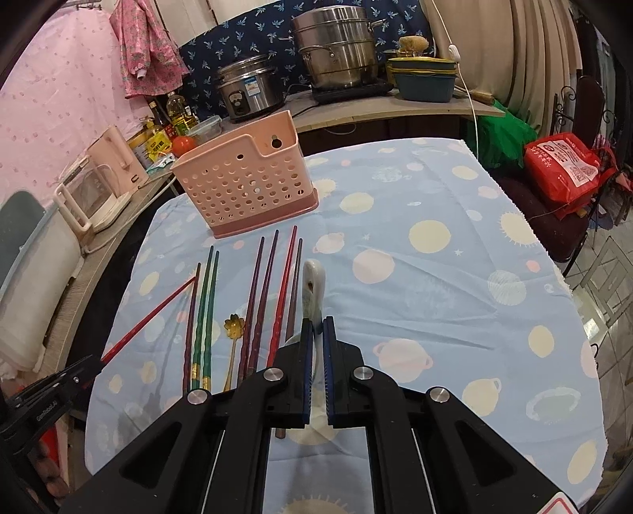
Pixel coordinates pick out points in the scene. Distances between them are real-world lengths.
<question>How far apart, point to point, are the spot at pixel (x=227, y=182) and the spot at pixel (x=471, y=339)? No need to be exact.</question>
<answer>About 351 millimeters, straight-line.</answer>
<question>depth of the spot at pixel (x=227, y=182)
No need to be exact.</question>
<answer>Around 317 millimeters.</answer>
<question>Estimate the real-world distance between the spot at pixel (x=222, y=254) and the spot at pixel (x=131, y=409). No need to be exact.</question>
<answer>It comes to 275 millimeters.</answer>
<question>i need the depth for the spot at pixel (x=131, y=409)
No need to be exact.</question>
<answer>The spot at pixel (x=131, y=409) sits about 212 millimeters away.</answer>
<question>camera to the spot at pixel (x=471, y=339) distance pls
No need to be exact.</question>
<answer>Roughly 185 millimeters.</answer>
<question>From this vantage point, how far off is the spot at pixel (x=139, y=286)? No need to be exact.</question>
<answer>I'd estimate 374 millimeters.</answer>
